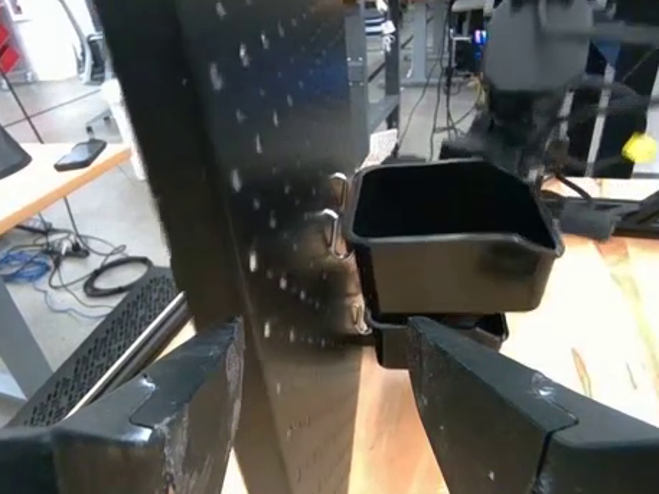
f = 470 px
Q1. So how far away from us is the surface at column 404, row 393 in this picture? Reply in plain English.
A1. Looking through the camera, the surface at column 404, row 393 is about 45.6 centimetres away.

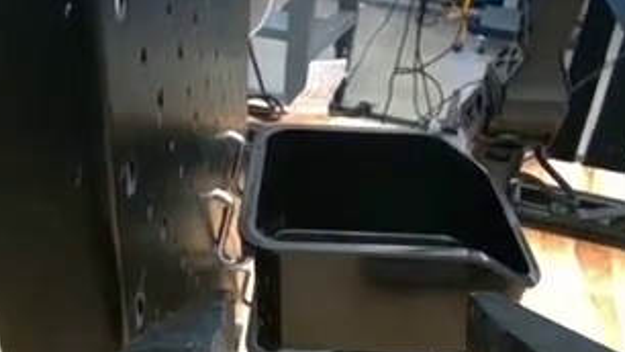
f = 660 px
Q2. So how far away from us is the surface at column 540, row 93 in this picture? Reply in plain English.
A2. Looking through the camera, the surface at column 540, row 93 is about 62.5 centimetres away.

